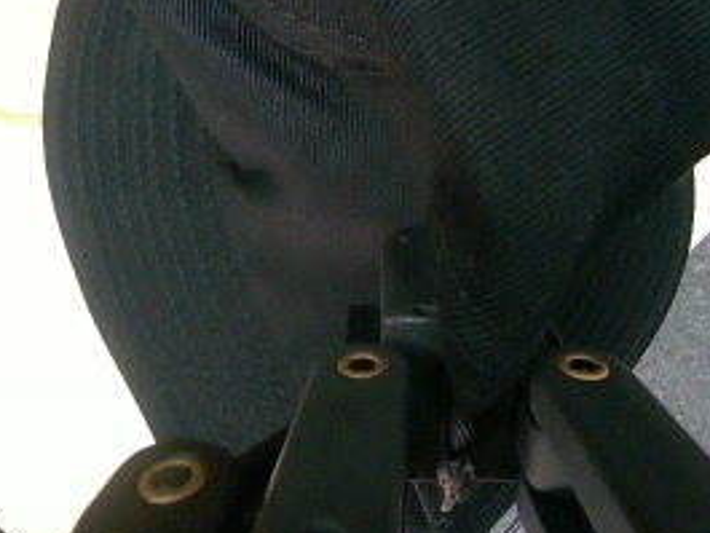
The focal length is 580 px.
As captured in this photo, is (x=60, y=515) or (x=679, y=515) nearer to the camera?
(x=679, y=515)

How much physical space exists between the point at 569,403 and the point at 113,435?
0.32 meters

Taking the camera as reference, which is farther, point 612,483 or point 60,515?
point 60,515

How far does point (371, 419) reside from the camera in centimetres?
6.7

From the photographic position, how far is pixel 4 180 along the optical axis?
12.91 inches

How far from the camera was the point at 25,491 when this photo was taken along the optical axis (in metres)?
0.34

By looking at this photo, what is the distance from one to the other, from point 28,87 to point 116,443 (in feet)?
0.67

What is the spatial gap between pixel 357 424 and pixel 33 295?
32.1cm

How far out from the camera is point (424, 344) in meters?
0.09

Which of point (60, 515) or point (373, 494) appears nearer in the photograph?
point (373, 494)

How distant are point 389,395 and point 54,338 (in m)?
0.31

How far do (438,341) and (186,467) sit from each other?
0.131 ft

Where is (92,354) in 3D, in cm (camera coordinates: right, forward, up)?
(-14.7, 33.5, -5.0)

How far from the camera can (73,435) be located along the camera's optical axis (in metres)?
0.34

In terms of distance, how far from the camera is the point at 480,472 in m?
0.09

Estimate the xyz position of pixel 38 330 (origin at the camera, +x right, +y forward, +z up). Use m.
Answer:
(-0.176, 0.333, -0.036)

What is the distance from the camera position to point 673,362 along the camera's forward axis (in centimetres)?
96.3

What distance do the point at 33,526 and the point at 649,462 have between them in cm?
37.2

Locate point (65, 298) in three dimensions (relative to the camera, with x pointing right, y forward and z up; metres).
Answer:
(-0.162, 0.333, -0.018)

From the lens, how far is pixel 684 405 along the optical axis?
0.97 m

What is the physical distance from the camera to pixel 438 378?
8.8cm
